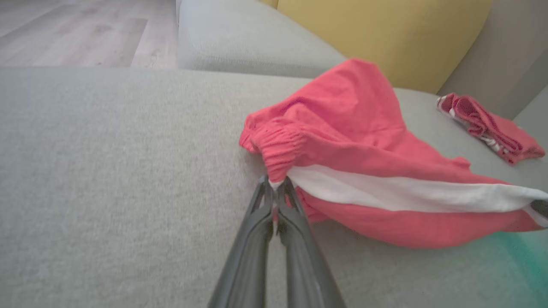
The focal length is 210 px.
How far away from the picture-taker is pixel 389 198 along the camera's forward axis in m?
0.133

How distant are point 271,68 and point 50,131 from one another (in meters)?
0.495

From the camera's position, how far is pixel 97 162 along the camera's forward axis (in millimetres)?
162

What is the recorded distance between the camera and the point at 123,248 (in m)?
0.124

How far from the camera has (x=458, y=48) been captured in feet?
2.147

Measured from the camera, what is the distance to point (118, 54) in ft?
3.866

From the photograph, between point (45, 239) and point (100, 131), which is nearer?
point (45, 239)

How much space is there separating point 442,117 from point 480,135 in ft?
0.219

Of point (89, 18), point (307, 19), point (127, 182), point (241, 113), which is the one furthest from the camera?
point (89, 18)

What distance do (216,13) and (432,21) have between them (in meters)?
0.701

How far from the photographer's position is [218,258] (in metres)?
0.133

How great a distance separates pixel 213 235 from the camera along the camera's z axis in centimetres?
14.2

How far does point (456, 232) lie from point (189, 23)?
87.8cm

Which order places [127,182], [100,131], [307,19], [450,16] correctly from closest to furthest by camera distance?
[127,182]
[100,131]
[450,16]
[307,19]

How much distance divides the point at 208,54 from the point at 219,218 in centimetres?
50.4

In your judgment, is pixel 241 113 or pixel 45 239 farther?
pixel 241 113

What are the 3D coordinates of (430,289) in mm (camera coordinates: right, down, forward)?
(118, 96, 152)

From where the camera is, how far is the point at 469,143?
1.089ft

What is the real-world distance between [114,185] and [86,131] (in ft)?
0.248

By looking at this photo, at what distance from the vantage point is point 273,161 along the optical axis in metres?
0.096

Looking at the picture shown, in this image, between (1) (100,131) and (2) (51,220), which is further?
(1) (100,131)

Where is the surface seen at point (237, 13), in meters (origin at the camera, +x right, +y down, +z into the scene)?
(-0.146, -0.609, 0.830)

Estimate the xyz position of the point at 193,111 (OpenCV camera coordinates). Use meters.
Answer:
(-0.091, -0.059, 0.236)
